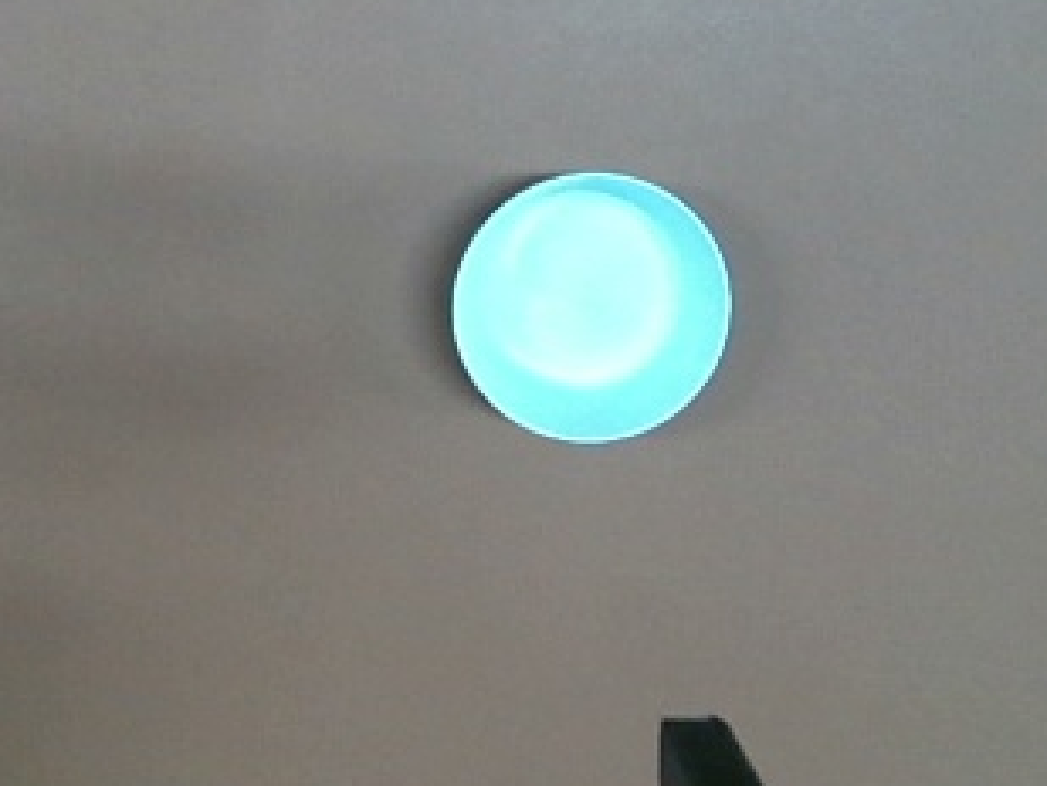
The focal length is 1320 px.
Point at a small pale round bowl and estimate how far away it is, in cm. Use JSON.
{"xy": [591, 303], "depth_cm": 59.5}
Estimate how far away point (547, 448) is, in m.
0.620
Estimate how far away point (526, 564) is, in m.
0.631
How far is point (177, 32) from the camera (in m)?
0.595
